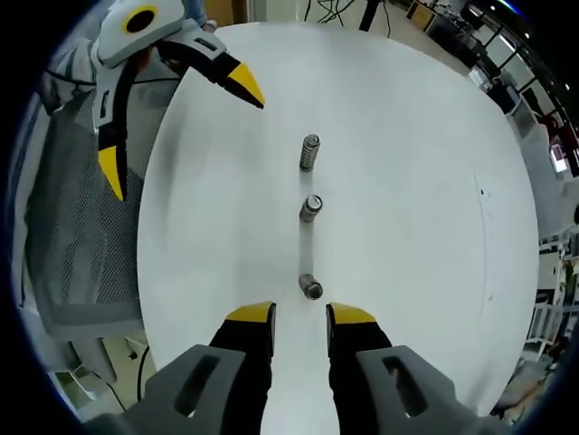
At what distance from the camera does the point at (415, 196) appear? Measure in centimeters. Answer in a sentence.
From the viewpoint of this photo, the point at (415, 196) is 22.7 cm away.
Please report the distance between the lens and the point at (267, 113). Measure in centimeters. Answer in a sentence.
The point at (267, 113) appears at a camera distance of 23.1 cm.
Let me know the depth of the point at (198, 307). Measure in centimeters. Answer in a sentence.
The camera sees the point at (198, 307) at a depth of 18.4 cm.
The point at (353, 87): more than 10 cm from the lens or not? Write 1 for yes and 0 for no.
1
